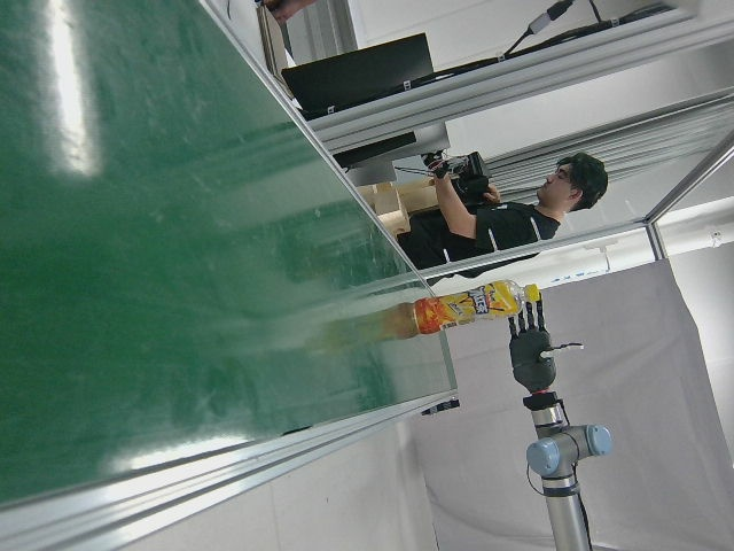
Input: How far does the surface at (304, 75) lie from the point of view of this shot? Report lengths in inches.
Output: 44.3 inches
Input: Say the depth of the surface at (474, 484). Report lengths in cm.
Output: 169.3 centimetres
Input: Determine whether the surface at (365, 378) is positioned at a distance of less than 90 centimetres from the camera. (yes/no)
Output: yes
